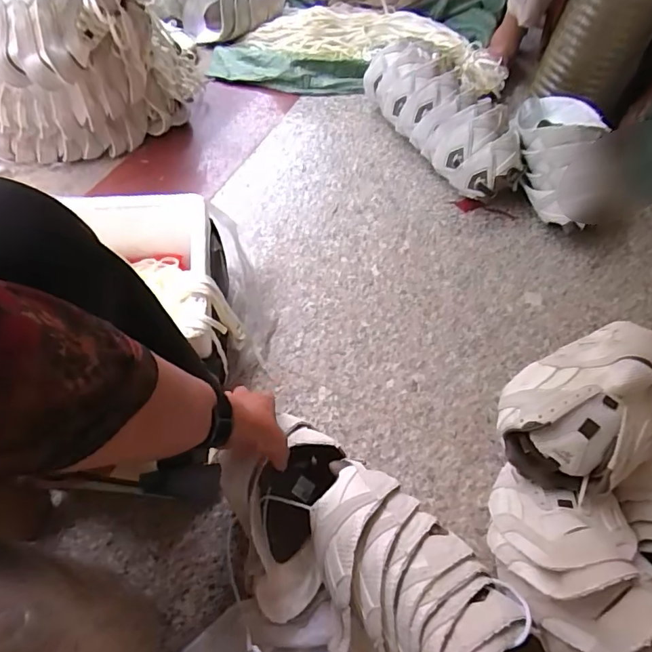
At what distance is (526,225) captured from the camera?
0.943m

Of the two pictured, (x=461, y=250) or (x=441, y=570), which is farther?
(x=461, y=250)

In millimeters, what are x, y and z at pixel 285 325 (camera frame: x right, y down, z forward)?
(-67, 0, 801)

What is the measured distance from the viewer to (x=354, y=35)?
1188 mm

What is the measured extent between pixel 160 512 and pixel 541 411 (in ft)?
1.617

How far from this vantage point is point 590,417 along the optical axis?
52.4cm

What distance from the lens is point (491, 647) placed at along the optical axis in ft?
1.462

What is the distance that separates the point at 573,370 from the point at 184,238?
1.879 feet

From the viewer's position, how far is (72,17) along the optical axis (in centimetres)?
82.0

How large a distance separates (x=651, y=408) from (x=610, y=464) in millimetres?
87

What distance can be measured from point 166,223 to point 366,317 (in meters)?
0.350

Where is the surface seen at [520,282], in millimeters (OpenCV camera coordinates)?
(352, -79, 875)

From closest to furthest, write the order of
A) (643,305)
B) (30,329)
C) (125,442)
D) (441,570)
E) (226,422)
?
1. (30,329)
2. (125,442)
3. (226,422)
4. (441,570)
5. (643,305)

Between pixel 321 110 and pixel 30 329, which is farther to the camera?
pixel 321 110

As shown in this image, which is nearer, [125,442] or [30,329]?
[30,329]

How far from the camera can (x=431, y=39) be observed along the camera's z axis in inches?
43.57

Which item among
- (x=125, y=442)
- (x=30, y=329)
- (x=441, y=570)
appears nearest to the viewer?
(x=30, y=329)

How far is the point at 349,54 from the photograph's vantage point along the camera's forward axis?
1.192 metres

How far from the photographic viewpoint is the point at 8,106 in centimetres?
93.3

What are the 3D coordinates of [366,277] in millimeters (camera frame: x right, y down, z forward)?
(72, -86, 866)

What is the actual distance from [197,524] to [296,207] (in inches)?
23.62

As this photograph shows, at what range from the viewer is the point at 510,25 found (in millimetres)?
1062

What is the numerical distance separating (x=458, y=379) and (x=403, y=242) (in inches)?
11.40
